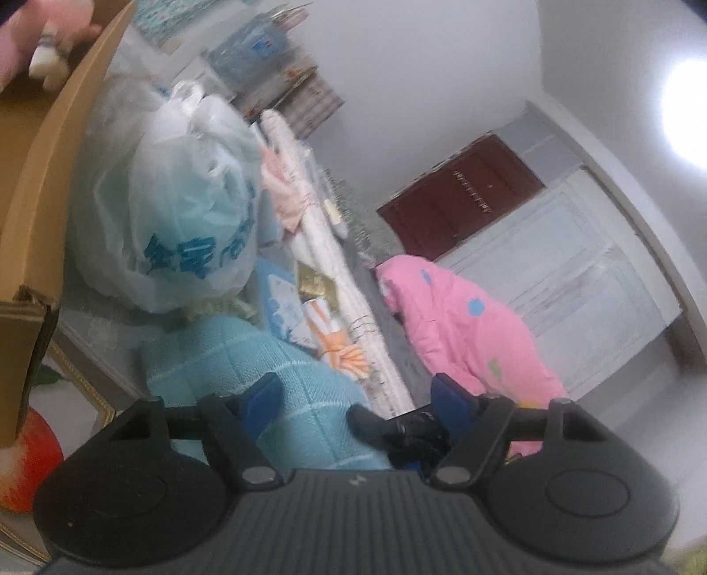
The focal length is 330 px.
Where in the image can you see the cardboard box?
(49, 177)

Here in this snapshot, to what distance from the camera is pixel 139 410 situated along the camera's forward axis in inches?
3.11

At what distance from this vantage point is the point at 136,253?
6.49 inches

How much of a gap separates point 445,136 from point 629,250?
1.89 meters

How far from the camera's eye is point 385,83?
1863 millimetres

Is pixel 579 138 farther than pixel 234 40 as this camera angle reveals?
Yes

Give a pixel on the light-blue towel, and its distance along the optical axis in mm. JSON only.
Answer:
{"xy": [248, 367], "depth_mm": 163}

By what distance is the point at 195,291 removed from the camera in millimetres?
204

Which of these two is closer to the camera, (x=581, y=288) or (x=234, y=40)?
(x=234, y=40)

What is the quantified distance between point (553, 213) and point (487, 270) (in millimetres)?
793

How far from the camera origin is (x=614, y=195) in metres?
2.15

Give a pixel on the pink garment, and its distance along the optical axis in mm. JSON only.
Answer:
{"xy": [464, 319], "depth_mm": 812}

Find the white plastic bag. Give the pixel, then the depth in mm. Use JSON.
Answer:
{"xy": [186, 212], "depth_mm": 180}

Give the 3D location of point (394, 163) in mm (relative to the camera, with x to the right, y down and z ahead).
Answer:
(307, -1155, 2583)

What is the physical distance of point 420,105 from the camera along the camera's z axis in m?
2.15

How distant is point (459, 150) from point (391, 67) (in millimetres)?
1250

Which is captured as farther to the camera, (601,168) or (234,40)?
(601,168)

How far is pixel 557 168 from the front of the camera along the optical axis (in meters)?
2.40

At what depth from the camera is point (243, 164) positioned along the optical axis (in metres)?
0.24

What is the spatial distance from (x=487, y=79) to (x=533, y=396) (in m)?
2.58

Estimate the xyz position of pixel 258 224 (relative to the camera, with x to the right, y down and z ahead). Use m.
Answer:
(-0.108, -0.085, 0.345)
